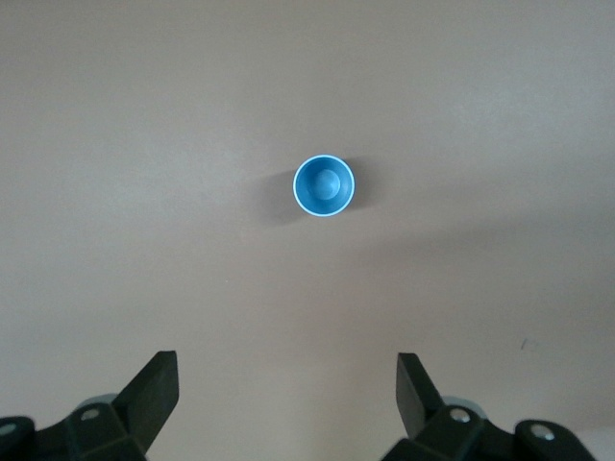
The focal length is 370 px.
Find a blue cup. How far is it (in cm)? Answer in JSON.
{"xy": [323, 184], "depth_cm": 55.7}
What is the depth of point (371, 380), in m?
0.625
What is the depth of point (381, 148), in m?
0.567
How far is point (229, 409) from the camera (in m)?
0.637
